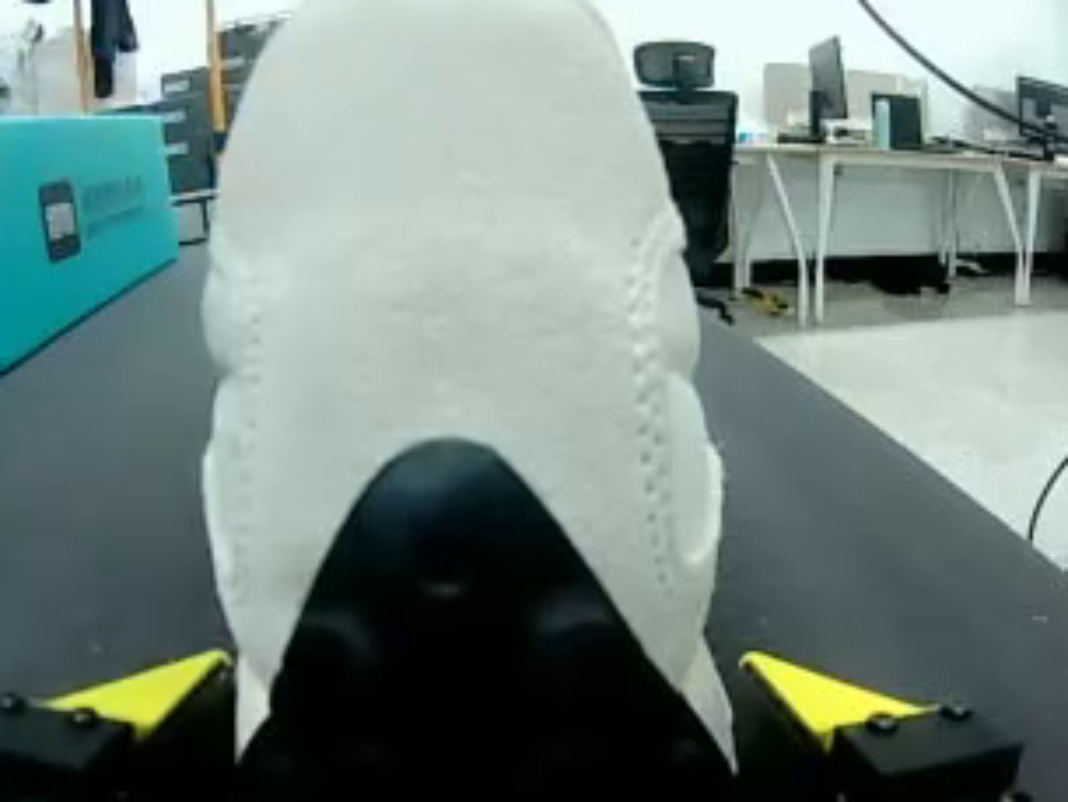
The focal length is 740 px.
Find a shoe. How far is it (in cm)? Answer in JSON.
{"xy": [446, 250], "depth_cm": 6.4}
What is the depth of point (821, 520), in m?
0.185
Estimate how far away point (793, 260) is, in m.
3.358
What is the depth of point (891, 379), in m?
2.277
